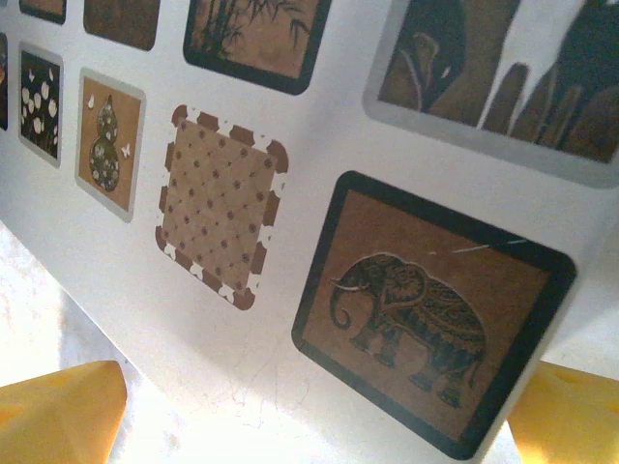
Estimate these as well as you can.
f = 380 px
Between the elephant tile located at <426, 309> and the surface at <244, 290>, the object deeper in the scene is the surface at <244, 290>.
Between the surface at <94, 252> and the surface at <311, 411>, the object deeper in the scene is the surface at <94, 252>.
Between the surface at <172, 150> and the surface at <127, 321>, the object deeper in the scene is the surface at <127, 321>.
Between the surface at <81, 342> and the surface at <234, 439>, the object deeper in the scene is the surface at <81, 342>.
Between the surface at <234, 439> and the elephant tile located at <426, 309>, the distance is 61mm.
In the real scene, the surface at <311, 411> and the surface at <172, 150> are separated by 67mm, point to point.
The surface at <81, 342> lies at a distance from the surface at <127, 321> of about 278mm.
